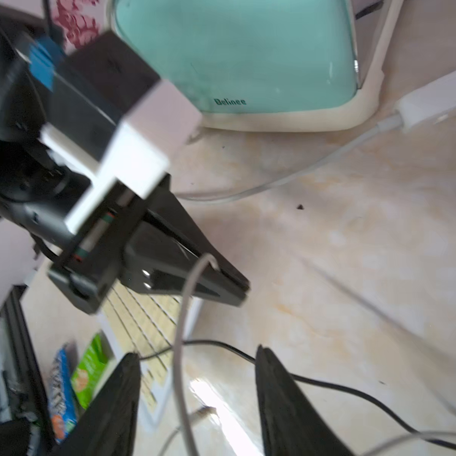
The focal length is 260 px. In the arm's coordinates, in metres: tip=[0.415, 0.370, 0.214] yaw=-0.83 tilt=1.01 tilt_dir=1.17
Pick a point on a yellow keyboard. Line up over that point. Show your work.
Yellow keyboard: pixel (137, 319)
Spot straight below the gripper: (309, 352)
Gap right in the picture ≈ -0.232 m
Gap up in the picture ≈ 0.036 m
Picture right, in the arm's axes = (cos(yaw), sin(yaw)) = (cos(-0.83), sin(-0.83)) = (0.675, -0.738)
Picture up, in the arm's axes = (-sin(yaw), cos(yaw)) = (0.738, 0.675)
Move = gap right × picture right + gap up × picture up = -0.232 × (0.675, -0.738) + 0.036 × (0.738, 0.675) = (-0.130, 0.196) m
Target = tip + move = (0.415, 0.370) + (-0.130, 0.196) = (0.285, 0.566) m
Distance to move = √((-0.130)² + 0.196²) = 0.235 m
Already lined up (within 0.02 m)? 0.235 ≥ 0.02, so no
